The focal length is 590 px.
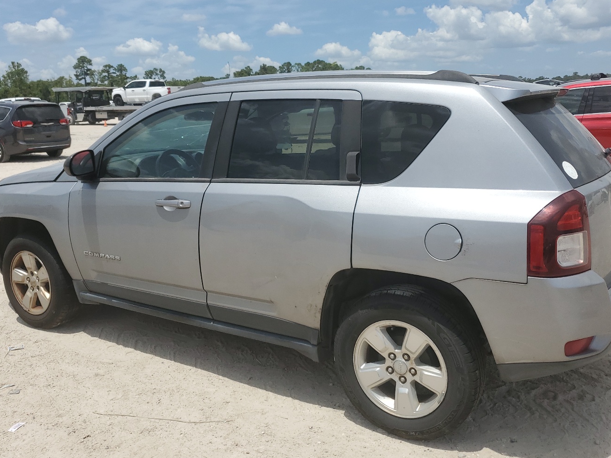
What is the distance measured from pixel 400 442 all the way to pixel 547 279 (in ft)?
3.95

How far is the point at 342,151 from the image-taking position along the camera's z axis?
3146 mm

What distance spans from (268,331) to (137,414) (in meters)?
0.90

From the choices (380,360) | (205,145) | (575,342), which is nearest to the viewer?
(575,342)

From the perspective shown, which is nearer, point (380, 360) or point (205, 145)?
point (380, 360)

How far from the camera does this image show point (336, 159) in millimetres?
3168

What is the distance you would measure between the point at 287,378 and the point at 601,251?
2085 mm

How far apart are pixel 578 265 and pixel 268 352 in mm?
2330

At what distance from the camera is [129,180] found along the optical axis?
3.99 m

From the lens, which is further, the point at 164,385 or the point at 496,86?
the point at 164,385

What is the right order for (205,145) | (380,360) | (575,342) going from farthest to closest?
1. (205,145)
2. (380,360)
3. (575,342)

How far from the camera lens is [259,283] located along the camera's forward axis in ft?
11.2

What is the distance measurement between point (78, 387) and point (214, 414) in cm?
100

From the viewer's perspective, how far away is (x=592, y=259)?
8.81 feet

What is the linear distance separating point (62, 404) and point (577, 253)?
9.94ft

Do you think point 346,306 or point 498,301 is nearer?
point 498,301

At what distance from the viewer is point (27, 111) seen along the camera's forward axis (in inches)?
675

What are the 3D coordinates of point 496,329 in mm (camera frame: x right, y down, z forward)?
(891, 469, 2751)

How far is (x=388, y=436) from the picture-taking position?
3188mm

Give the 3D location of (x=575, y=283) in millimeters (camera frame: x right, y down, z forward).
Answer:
(1202, 243, 2611)

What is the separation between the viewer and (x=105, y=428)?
334cm

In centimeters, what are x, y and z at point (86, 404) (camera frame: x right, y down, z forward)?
(-133, 106, 361)

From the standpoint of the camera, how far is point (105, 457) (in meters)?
3.07
